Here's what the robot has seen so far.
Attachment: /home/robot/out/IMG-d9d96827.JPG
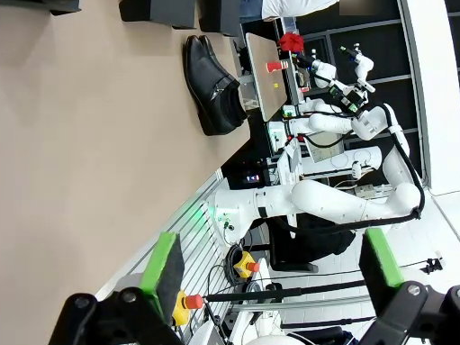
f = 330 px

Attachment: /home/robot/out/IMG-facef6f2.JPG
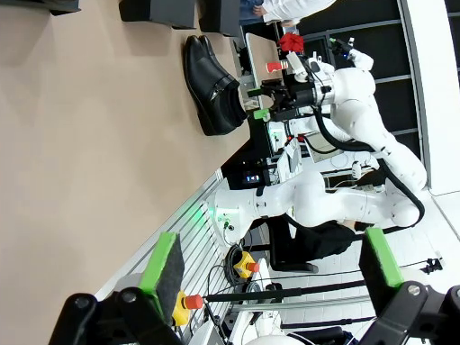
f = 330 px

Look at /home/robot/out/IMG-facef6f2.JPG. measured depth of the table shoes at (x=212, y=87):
80.2 cm.
